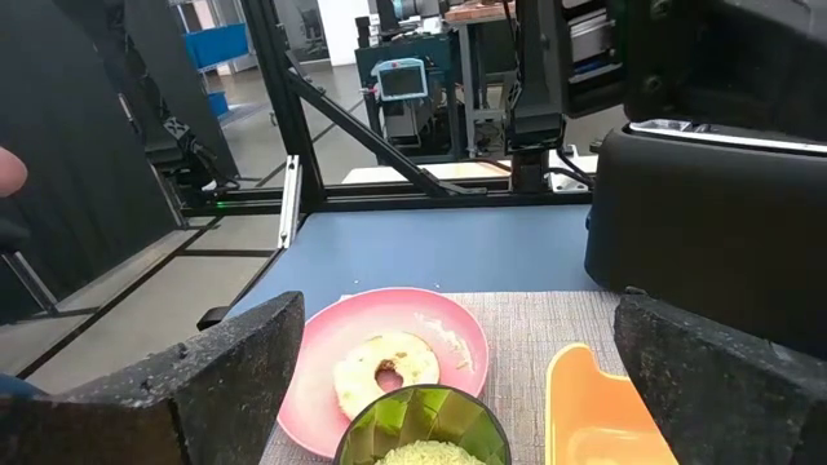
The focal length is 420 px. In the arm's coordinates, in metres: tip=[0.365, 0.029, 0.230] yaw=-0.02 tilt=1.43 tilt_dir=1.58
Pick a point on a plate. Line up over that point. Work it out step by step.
Plate: pixel (424, 311)
Where the gripper would land: below the picture
Offset right in the picture ≈ -0.035 m
Offset up in the picture ≈ 0.254 m
Picture right, in the arm's axes = (cos(yaw), sin(yaw)) = (cos(-0.02), sin(-0.02)) = (1.000, -0.020)
Picture up, in the arm's axes = (-sin(yaw), cos(yaw)) = (0.020, 1.000)
Move = offset right · picture right + offset up · picture up = -0.035 · (1.000, -0.020) + 0.254 · (0.020, 1.000) = (-0.030, 0.255) m
New position = tip + move = (0.365, 0.029) + (-0.030, 0.255) = (0.335, 0.284) m
Distance to move = √((-0.030)² + 0.255²) = 0.257 m
Lined up before the move (within 0.02 m)? 0.257 ≥ 0.02, so no
